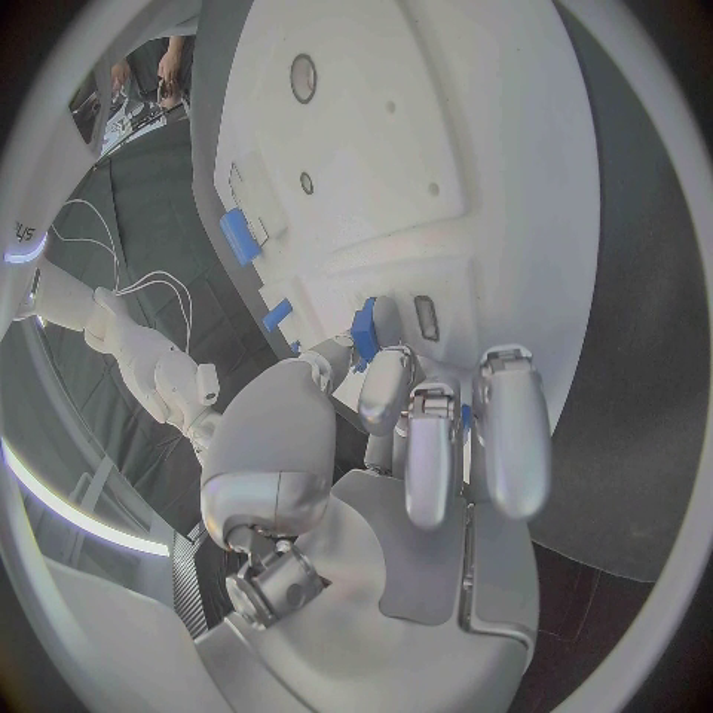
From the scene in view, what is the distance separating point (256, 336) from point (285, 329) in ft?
2.849

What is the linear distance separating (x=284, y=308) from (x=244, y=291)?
375 mm

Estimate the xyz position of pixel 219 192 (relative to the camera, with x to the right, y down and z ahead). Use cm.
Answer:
(-22.1, -21.1, 22.9)

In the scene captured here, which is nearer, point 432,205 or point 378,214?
point 432,205

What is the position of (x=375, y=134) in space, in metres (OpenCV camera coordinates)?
(0.007, -0.076, 0.064)

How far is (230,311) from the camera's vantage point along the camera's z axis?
925 mm

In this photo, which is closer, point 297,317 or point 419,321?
point 419,321

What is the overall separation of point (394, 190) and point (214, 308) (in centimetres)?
110.4

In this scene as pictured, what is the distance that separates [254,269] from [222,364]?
0.800m

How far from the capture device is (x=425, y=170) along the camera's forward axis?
0.061 meters

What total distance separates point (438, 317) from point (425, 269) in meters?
0.021

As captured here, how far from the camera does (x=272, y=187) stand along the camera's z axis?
142mm

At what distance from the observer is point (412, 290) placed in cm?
10.2

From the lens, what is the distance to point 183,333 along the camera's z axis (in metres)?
0.761

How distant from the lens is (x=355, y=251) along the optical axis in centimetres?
12.5

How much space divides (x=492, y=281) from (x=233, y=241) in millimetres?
271

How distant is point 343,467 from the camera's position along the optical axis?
0.852 m

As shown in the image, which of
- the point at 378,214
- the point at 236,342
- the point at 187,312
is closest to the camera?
the point at 378,214

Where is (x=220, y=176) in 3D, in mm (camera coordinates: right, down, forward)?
(-195, -206, 197)

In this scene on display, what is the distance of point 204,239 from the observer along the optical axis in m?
0.776

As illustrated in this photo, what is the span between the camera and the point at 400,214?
81 millimetres

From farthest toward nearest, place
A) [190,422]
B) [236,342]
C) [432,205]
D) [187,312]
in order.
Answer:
[236,342] → [187,312] → [190,422] → [432,205]

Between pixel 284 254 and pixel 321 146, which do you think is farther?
pixel 284 254
